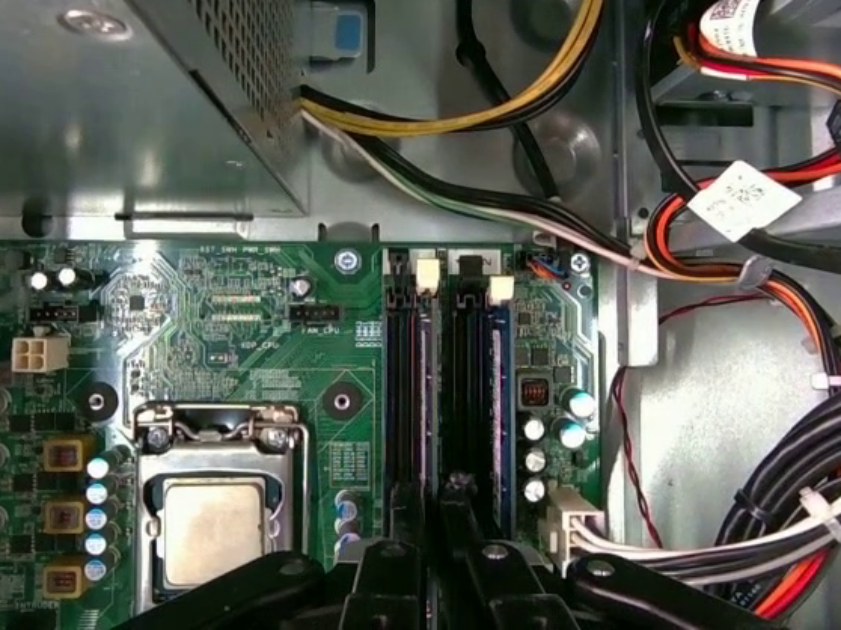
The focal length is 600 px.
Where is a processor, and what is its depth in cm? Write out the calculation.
Pixel: (219, 531)
Edge pixels: (160, 533), (264, 533)
Size in the image = 264 - 160 = 104 px
Physical size ≈ 3.1 cm
Distance from the camera = focal length * physical size / size in the image = 600 * 3.1 / 104 = 17.9 cm
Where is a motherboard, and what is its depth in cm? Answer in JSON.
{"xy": [228, 342], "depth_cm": 18.5}
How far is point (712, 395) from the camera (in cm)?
20.5
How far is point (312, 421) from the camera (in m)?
0.18
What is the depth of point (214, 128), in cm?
9.5
